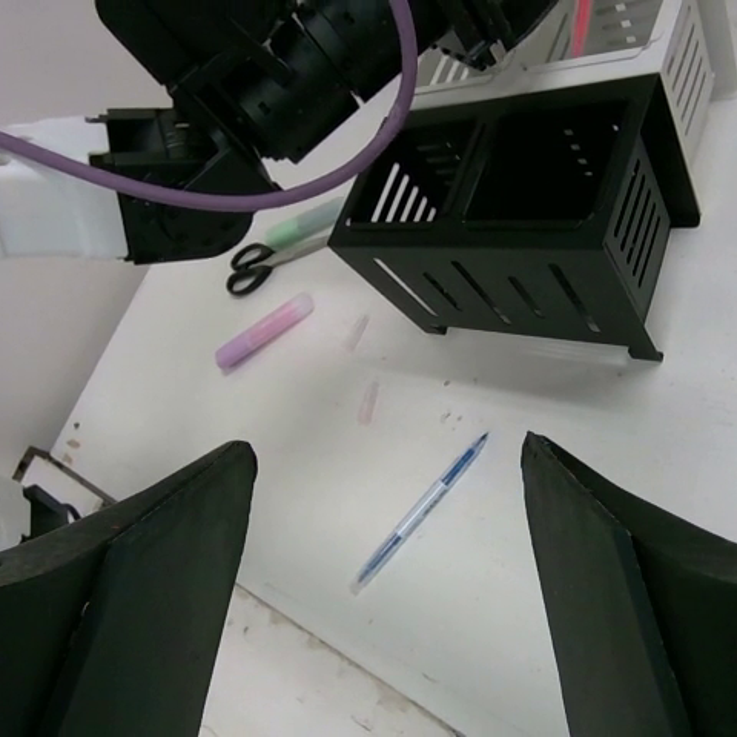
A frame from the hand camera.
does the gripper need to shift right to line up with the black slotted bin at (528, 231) yes
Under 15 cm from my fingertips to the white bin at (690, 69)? no
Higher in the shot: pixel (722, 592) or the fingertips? In the shot, the fingertips appear higher than pixel (722, 592).
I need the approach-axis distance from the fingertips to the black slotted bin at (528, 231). Around 17.2 cm to go.
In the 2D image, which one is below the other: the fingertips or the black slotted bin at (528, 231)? The fingertips appear below the black slotted bin at (528, 231) in the 2D image.
